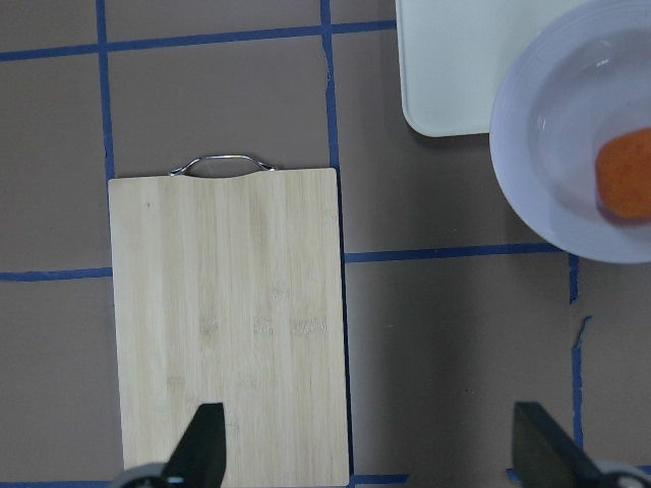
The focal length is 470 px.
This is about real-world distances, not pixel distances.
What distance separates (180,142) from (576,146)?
0.391 m

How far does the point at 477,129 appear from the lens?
48.1 cm

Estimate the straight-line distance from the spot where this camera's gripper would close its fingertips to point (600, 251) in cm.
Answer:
34.2

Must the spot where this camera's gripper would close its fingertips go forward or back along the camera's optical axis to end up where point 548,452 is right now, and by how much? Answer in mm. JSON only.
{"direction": "back", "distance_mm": 39}

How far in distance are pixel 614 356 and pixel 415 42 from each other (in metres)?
0.381

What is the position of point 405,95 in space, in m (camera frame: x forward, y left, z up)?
(0.482, -0.079, 0.154)

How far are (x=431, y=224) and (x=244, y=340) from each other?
23.2cm

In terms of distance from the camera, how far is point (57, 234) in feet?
1.690

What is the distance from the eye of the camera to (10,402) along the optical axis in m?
0.525

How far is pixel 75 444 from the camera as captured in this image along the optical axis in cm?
52.2

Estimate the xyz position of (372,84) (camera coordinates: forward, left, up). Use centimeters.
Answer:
(49.1, -4.6, 16.8)

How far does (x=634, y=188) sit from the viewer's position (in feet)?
1.296

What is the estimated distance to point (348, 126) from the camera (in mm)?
494

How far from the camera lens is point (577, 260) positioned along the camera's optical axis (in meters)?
0.480

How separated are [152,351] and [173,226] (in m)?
0.136

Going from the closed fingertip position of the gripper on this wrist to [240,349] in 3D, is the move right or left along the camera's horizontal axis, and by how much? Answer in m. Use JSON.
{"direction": "left", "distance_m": 0.105}

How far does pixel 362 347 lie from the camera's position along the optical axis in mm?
500

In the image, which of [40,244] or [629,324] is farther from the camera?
[40,244]

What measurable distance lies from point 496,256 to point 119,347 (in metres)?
0.411

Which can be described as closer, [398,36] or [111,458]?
[398,36]

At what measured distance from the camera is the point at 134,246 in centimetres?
50.4

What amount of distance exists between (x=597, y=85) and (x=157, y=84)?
1.419 ft

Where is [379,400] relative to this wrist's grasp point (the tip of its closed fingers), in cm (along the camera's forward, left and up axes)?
(34.1, -4.3, -10.6)

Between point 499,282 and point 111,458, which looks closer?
point 499,282

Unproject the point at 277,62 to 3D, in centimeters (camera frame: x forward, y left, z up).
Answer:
(49.6, 5.4, 19.3)
